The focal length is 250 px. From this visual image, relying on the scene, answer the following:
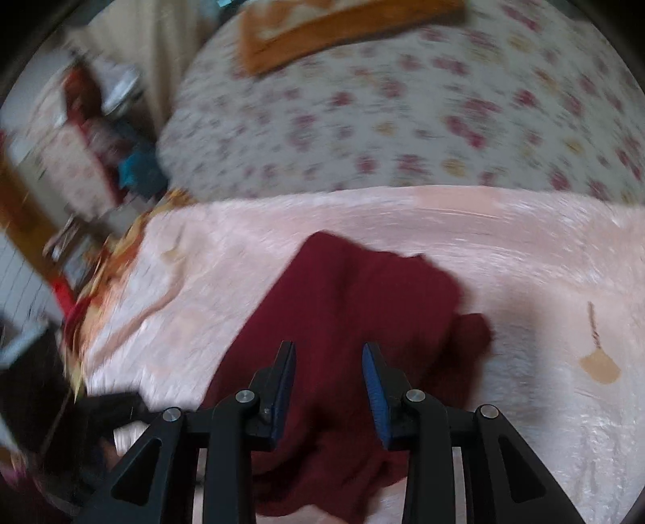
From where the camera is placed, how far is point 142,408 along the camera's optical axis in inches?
5.40

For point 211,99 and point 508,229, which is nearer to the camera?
point 508,229

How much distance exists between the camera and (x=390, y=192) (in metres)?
0.275

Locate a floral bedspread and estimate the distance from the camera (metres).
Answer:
[403, 121], 0.254 metres

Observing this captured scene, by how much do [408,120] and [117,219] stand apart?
5.183ft

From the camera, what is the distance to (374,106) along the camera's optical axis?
26.6cm

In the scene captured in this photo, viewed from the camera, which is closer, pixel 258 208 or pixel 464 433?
pixel 464 433

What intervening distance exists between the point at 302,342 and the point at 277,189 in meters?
0.304

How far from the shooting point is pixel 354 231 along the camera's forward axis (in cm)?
32.3

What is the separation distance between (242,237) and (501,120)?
46.5 cm

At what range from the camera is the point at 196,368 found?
29.2cm

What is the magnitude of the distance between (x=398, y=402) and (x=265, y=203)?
38.9 centimetres

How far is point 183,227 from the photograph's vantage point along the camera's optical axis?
50.0 cm

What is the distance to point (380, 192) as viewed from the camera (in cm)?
28.1

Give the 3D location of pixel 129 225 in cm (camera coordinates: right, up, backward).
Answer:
(-118.2, 35.5, -113.5)

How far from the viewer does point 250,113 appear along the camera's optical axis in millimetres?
390

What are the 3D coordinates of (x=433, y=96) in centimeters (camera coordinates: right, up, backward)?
(13.3, 22.9, -21.7)

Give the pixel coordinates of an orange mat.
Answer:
(343, 28)
